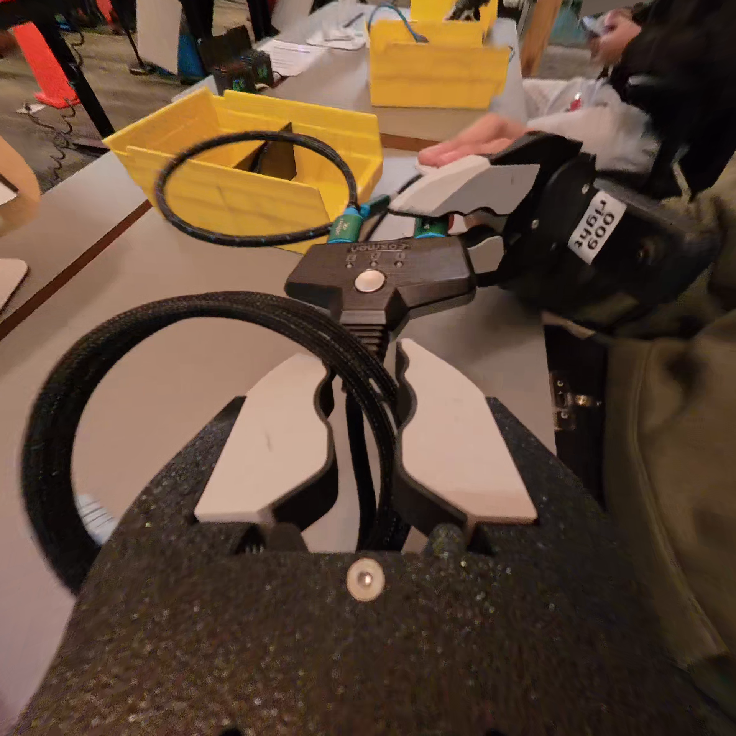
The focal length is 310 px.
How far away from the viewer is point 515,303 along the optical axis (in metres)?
0.39

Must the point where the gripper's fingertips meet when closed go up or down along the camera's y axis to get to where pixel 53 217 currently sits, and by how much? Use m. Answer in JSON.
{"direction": "up", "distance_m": 0.211}

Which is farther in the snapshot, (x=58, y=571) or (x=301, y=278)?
(x=301, y=278)

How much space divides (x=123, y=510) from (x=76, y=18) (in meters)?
5.96

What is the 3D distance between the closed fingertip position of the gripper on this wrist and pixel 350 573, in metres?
0.10

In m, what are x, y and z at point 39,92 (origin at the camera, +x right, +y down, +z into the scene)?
(-2.623, -2.198, 2.464)

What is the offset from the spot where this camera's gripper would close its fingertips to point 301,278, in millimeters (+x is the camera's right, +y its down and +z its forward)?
(-33, -34, 12)

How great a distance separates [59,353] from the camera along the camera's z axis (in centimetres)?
32.7

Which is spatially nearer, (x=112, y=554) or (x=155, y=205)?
(x=112, y=554)

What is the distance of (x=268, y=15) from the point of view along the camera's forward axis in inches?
119.94

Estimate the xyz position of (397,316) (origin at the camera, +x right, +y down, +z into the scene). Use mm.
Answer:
(13, -23, 140)

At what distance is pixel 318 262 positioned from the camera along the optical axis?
0.16 meters

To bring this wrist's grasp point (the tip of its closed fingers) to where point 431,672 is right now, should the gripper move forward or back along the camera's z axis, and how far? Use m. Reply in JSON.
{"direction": "back", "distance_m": 0.103}

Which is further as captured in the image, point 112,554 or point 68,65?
point 68,65

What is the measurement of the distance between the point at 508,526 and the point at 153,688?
6.0 cm

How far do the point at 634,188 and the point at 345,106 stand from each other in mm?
596

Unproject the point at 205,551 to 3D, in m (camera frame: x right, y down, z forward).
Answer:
(-0.030, 0.033, 0.056)

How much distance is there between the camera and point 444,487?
0.222 feet

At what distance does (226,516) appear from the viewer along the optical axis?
6.2 cm

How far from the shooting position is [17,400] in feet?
0.97

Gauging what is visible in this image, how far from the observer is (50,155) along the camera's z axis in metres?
1.93

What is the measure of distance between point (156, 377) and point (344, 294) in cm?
27.0

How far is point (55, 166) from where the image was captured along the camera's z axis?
6.120ft

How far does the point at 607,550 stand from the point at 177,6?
379.5cm

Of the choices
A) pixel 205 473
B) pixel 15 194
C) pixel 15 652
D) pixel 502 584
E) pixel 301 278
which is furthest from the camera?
pixel 15 194

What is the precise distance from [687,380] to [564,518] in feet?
1.04

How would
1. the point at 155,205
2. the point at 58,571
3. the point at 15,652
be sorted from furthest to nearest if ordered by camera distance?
the point at 155,205 > the point at 15,652 > the point at 58,571
